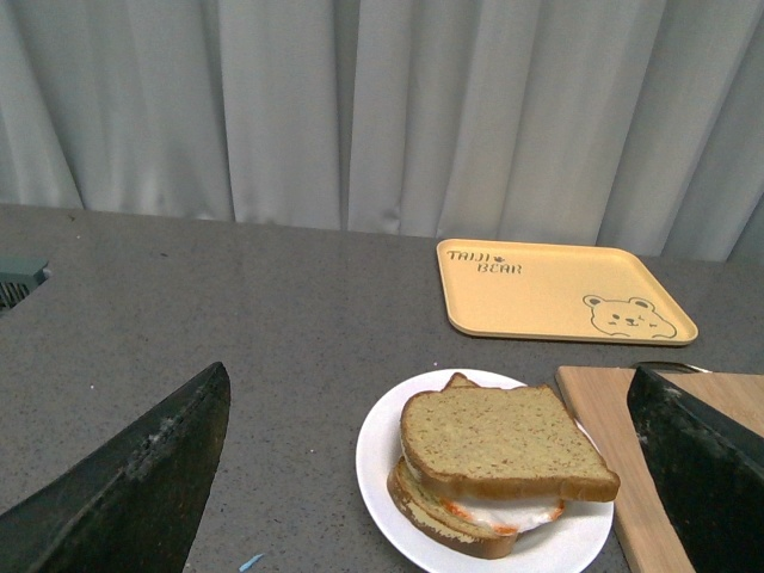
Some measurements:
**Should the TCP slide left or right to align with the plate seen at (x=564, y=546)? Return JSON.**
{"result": "right"}

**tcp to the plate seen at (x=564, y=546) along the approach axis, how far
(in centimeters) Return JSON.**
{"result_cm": 12.0}

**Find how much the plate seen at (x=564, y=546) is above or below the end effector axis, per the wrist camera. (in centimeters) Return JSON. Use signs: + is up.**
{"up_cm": -24.8}

